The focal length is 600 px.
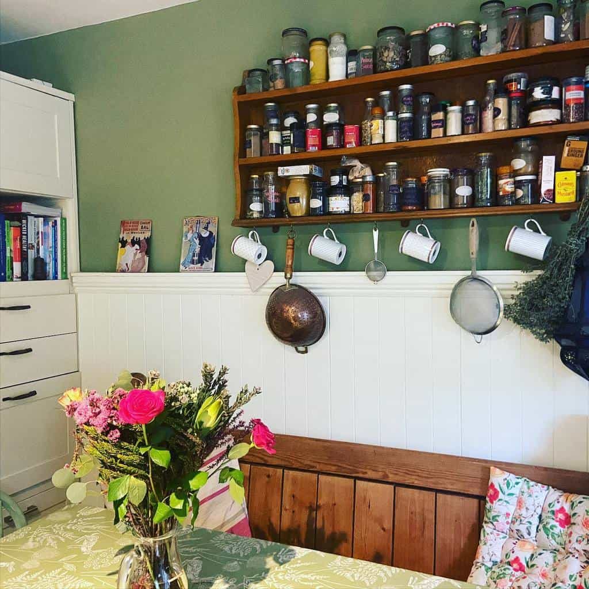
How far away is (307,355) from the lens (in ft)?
7.25

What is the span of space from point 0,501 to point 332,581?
1.32m

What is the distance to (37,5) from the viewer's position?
93.9 inches

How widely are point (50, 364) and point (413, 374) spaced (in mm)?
1509

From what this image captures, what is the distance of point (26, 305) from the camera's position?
239 cm

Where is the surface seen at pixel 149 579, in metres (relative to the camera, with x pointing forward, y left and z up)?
(1.15, 0.28, -0.55)

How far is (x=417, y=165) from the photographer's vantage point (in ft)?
6.66

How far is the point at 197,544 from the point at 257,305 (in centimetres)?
97

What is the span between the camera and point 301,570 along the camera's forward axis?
54.2 inches

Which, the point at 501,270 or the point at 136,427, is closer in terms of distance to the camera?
the point at 136,427

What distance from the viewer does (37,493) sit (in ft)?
8.11

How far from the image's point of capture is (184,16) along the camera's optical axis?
2402 millimetres

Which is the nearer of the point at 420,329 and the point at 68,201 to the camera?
the point at 420,329

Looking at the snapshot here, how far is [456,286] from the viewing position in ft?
6.25

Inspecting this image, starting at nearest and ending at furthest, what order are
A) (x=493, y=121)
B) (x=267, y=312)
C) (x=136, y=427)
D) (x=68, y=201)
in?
(x=136, y=427)
(x=493, y=121)
(x=267, y=312)
(x=68, y=201)

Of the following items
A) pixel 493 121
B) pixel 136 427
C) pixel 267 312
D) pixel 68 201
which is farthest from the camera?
pixel 68 201

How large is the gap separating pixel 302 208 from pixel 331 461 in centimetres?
89

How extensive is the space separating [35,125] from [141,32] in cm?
58

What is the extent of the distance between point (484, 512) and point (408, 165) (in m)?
1.15

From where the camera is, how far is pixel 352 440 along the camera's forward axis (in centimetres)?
215

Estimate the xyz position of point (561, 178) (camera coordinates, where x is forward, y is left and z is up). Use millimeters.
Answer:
(1758, -786, 342)

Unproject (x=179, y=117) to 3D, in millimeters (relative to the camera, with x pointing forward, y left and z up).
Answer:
(2441, 470, 724)

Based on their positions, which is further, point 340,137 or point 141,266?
point 141,266
